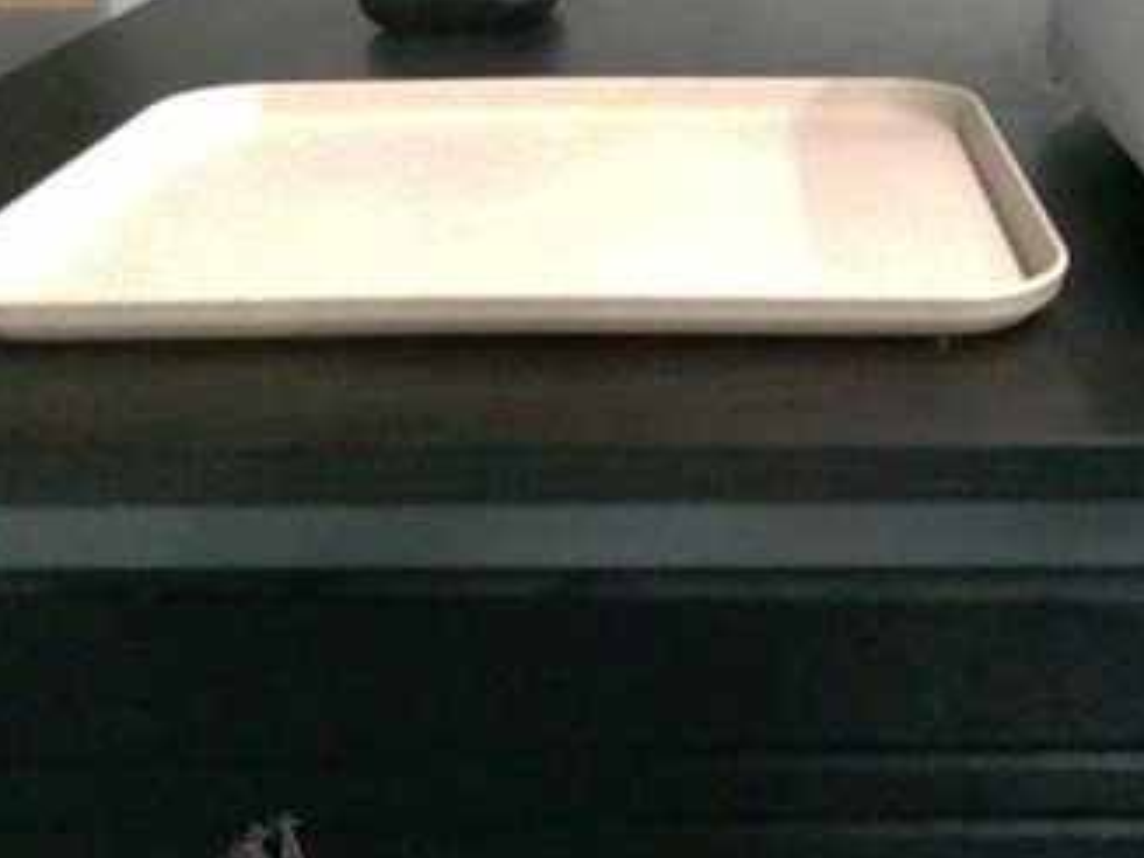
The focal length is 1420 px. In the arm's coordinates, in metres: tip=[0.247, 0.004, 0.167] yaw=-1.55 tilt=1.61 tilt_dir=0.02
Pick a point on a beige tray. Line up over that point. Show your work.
Beige tray: at (505, 197)
Going straight down, the gripper lands: below the image
Offset right in the image: about -0.085 m
Offset up in the image: about 0.387 m
Image right, in the arm's axes = (cos(yaw), sin(yaw)) = (cos(-1.55), sin(-1.55)) = (0.021, -1.000)
Image up, in the arm's axes = (-sin(yaw), cos(yaw)) = (1.000, 0.021)
Move = offset right * image right + offset up * image up = -0.085 * (0.021, -1.000) + 0.387 * (1.000, 0.021) = (0.385, 0.093) m
Goal = tip + move = (0.247, 0.004) + (0.385, 0.093) = (0.632, 0.097) m
Length of the move = sqrt(0.385^2 + 0.093^2) = 0.396 m
Lined up before the move (within 0.02 m)? 0.396 >= 0.02, so no
